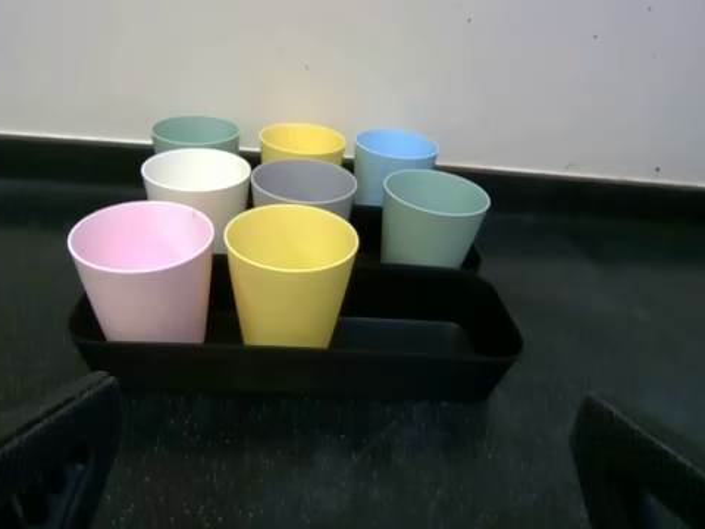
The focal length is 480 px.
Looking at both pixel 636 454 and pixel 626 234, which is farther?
pixel 626 234

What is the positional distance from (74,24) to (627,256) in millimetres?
570

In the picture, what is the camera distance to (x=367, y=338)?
1.084 ft

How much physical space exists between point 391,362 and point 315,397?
54 millimetres

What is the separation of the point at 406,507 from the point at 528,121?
39.6 centimetres

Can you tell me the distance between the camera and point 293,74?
0.444 m

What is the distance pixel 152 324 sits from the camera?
24.3 centimetres

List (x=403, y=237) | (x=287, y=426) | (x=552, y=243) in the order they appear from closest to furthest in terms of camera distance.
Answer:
(x=287, y=426), (x=403, y=237), (x=552, y=243)

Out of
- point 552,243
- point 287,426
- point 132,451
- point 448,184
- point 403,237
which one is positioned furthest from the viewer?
point 552,243

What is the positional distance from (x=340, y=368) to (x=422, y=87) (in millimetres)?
310

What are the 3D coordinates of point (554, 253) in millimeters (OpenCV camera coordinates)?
(196, -11, 476)

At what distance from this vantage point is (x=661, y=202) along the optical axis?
54.2 cm

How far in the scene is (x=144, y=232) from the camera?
270 millimetres

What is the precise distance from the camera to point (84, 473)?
9.0 centimetres

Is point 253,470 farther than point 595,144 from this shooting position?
No

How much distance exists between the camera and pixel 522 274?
435mm

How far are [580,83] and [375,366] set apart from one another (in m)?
0.376

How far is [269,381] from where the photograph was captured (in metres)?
0.267

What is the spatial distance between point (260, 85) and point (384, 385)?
1.026 ft

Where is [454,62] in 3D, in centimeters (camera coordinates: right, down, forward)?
(9.5, -18.9, 45.2)

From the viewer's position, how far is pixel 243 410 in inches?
10.57

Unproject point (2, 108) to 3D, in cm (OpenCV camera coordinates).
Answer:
(-34.6, -15.5, 44.6)

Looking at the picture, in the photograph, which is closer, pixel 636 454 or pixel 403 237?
pixel 636 454
